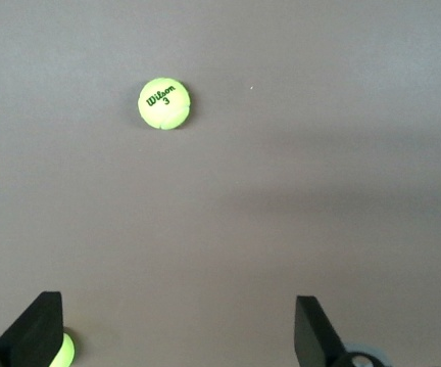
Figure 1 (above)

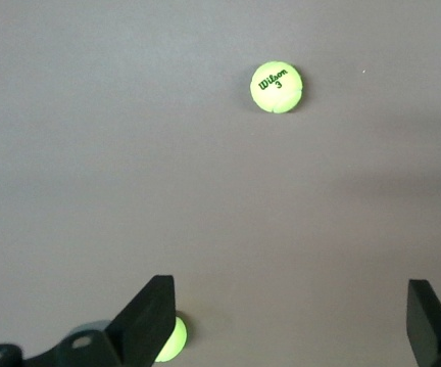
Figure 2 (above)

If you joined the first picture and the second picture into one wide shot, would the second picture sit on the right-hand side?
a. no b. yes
a. no
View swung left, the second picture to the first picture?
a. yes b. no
b. no
